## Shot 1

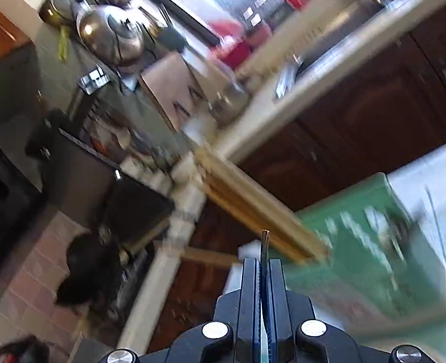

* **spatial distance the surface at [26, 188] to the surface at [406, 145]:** 1.89 metres
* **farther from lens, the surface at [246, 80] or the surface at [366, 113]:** The surface at [246, 80]
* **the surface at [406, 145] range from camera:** 0.88 metres
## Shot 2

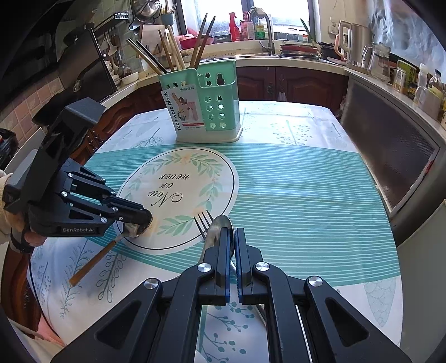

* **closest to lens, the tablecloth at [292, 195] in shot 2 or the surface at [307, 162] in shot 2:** The tablecloth at [292, 195] in shot 2
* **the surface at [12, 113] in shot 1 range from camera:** 1.68 metres
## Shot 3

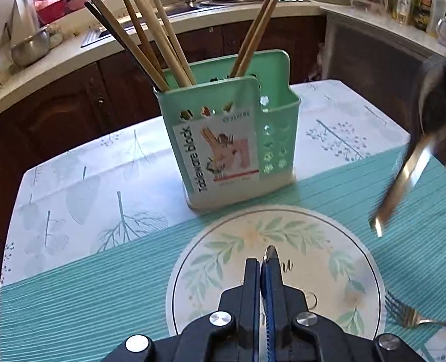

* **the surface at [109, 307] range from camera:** 0.24 metres
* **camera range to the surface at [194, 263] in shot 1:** 0.97 metres
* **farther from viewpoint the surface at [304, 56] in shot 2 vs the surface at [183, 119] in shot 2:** The surface at [304, 56] in shot 2
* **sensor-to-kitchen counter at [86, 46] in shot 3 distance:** 0.65 metres
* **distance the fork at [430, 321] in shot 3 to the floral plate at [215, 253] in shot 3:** 0.24 metres
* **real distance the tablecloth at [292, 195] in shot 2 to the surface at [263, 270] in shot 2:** 0.17 metres
